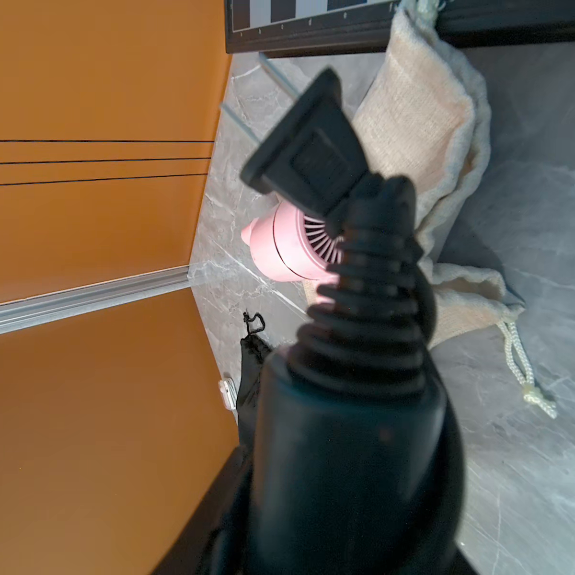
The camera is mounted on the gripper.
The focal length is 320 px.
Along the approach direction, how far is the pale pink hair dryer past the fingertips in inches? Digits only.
5.4
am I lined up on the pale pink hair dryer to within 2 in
Yes
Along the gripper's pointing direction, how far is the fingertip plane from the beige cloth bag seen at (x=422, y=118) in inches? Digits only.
4.8
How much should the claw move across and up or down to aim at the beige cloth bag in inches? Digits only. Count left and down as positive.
(-2.1, -3.3)
